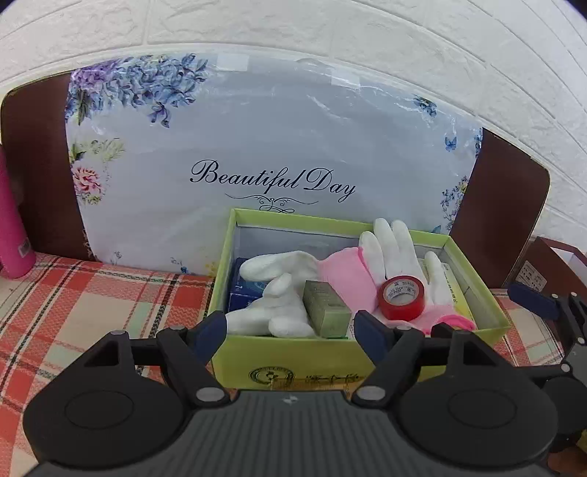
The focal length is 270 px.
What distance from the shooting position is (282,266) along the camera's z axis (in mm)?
231

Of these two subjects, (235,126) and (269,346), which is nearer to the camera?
(269,346)

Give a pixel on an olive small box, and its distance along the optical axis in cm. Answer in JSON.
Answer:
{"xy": [327, 308], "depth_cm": 19.1}

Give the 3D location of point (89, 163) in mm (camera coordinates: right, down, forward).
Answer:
(-221, -94, 231)

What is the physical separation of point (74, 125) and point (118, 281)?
194 millimetres

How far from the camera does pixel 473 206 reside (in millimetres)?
304

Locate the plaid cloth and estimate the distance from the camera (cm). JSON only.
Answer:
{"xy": [92, 305], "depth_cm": 24.7}

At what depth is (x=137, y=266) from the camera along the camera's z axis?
0.32 metres

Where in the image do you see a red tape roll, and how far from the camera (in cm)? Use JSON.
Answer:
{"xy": [402, 297], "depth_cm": 23.9}

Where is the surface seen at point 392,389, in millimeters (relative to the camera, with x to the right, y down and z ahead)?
(27, 37, 61)

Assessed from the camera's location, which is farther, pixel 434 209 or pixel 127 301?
pixel 434 209

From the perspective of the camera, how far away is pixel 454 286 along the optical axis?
0.28 m

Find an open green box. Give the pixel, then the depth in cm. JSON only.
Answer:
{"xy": [286, 358], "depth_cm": 17.8}

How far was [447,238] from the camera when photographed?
0.32 metres

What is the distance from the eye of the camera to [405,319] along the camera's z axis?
22.8 cm

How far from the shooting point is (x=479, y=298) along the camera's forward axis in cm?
24.5

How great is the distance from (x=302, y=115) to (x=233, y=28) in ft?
0.39

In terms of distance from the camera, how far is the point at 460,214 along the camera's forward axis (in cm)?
31.1

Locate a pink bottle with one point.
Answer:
(13, 235)

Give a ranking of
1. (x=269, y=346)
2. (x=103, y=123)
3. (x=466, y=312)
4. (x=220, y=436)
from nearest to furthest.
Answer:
1. (x=220, y=436)
2. (x=269, y=346)
3. (x=103, y=123)
4. (x=466, y=312)

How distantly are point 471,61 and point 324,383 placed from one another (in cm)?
38.7

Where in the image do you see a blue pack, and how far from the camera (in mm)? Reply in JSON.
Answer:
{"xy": [244, 288], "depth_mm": 236}

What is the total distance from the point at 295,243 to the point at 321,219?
0.131 ft
